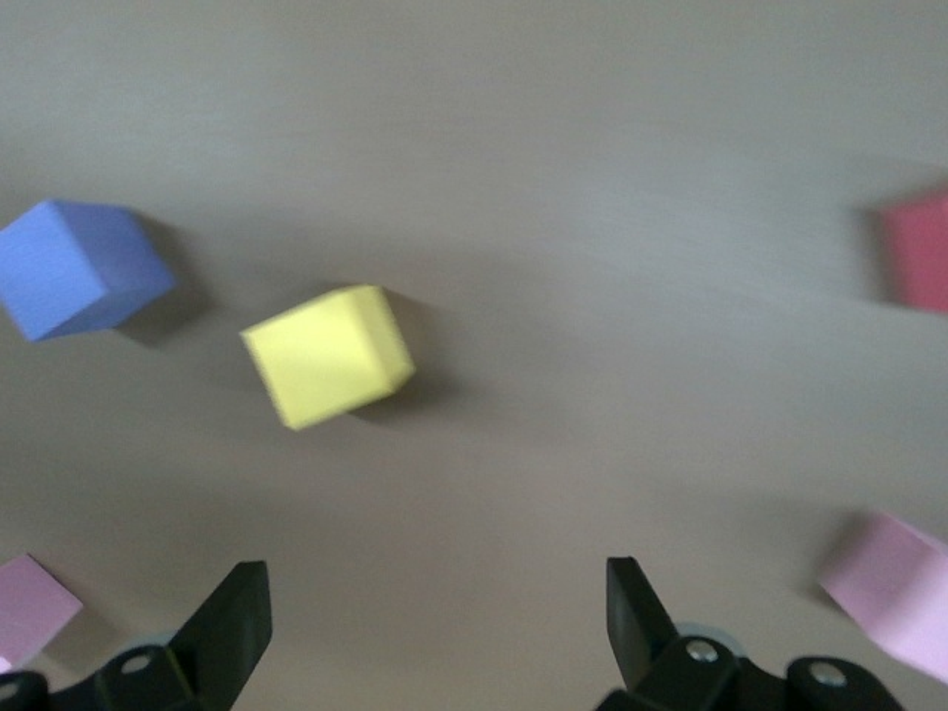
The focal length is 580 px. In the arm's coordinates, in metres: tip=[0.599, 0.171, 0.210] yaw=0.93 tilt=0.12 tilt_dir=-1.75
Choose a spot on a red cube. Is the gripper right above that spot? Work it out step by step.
Red cube: at (919, 251)
Where the gripper would land: (493, 395)
Offset right in the picture: about 0.230 m
Offset up in the picture: about 0.089 m
Picture right, in the arm's axes = (cos(yaw), sin(yaw)) = (cos(0.93), sin(0.93)) = (0.598, 0.802)
Picture up, in the arm's axes = (-sin(yaw), cos(yaw)) = (-0.802, 0.598)
Move = offset right * picture right + offset up * picture up = 0.230 * (0.598, 0.802) + 0.089 * (-0.802, 0.598) = (0.066, 0.238) m
New position = tip + move = (0.599, 0.171) + (0.066, 0.238) = (0.665, 0.409) m
Distance to move = sqrt(0.066^2 + 0.238^2) = 0.247 m
Lined up (within 0.02 m)? 0.247 >= 0.02, so no
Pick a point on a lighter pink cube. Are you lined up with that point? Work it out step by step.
Lighter pink cube: at (889, 584)
Where the gripper would land: (493, 395)
Offset right in the picture: about 0.231 m
Offset up in the picture: about -0.100 m
Picture right, in the arm's axes = (cos(yaw), sin(yaw)) = (cos(0.93), sin(0.93)) = (0.598, 0.802)
Picture up, in the arm's axes = (-sin(yaw), cos(yaw)) = (-0.802, 0.598)
Move = offset right * picture right + offset up * picture up = 0.231 * (0.598, 0.802) + (-0.100) * (-0.802, 0.598) = (0.218, 0.125) m
New position = tip + move = (0.599, 0.171) + (0.218, 0.125) = (0.817, 0.296) m
Distance to move = sqrt(0.218^2 + 0.125^2) = 0.251 m
Lined up (within 0.02 m)? 0.251 >= 0.02, so no
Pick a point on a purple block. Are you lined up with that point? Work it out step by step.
Purple block: at (82, 265)
Where the gripper would land: (493, 395)
Offset right in the picture: about -0.225 m
Offset up in the picture: about 0.086 m
Picture right, in the arm's axes = (cos(yaw), sin(yaw)) = (cos(0.93), sin(0.93)) = (0.598, 0.802)
Picture up, in the arm's axes = (-sin(yaw), cos(yaw)) = (-0.802, 0.598)
Move = offset right * picture right + offset up * picture up = -0.225 * (0.598, 0.802) + 0.086 * (-0.802, 0.598) = (-0.204, -0.129) m
New position = tip + move = (0.599, 0.171) + (-0.204, -0.129) = (0.395, 0.042) m
Distance to move = sqrt((-0.204)^2 + (-0.129)^2) = 0.241 m
Lined up (within 0.02 m)? 0.241 >= 0.02, so no
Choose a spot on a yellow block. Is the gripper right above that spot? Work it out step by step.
Yellow block: at (325, 354)
Where the gripper would land: (493, 395)
Offset right in the picture: about -0.088 m
Offset up in the picture: about 0.036 m
Picture right, in the arm's axes = (cos(yaw), sin(yaw)) = (cos(0.93), sin(0.93)) = (0.598, 0.802)
Picture up, in the arm's axes = (-sin(yaw), cos(yaw)) = (-0.802, 0.598)
Move = offset right * picture right + offset up * picture up = -0.088 * (0.598, 0.802) + 0.036 * (-0.802, 0.598) = (-0.081, -0.049) m
New position = tip + move = (0.599, 0.171) + (-0.081, -0.049) = (0.518, 0.122) m
Distance to move = sqrt((-0.081)^2 + (-0.049)^2) = 0.095 m
Lined up (within 0.02 m)? 0.095 >= 0.02, so no
